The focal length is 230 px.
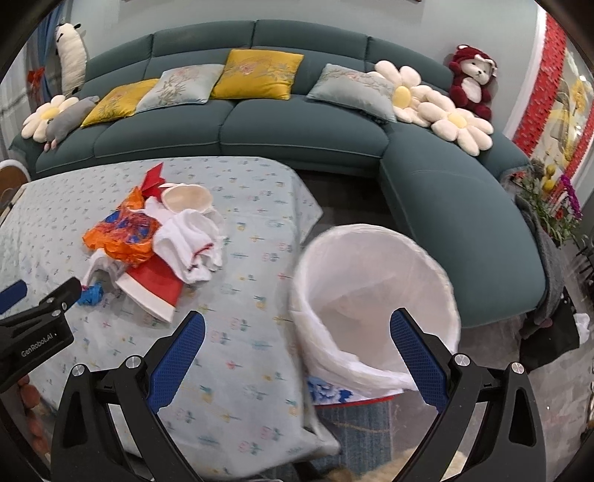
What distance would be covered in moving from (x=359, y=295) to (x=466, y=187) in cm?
59.3

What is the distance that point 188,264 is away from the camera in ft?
0.85

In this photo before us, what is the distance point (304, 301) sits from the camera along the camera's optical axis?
0.828 ft

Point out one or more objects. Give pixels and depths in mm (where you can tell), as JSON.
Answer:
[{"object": "blue scrap", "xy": [91, 293]}, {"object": "white liner", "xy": [375, 299], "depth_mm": 441}, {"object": "white paper bowl", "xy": [186, 197], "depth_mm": 309}, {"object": "pale floral cloth", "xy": [255, 231], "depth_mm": 354}, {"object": "teal sofa", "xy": [444, 207], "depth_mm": 560}]

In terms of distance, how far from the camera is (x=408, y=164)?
2.373 feet

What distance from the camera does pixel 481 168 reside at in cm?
82.7

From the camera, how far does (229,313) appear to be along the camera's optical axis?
26.5 cm

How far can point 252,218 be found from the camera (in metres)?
0.37

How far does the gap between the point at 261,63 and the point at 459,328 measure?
1289mm

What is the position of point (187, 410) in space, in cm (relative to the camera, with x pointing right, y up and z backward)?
(-12.1, -17.6, -18.3)

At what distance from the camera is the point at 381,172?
866 millimetres

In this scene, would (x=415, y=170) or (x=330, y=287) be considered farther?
(x=415, y=170)

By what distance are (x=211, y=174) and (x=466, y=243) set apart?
637 mm

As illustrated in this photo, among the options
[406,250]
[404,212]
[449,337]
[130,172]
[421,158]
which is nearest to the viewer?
[449,337]

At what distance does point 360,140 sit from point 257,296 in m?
0.81

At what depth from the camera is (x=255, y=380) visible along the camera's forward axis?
218 mm

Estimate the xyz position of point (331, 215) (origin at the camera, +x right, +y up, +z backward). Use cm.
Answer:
(15.3, 15.5, -105.7)

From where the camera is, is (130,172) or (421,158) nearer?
(130,172)
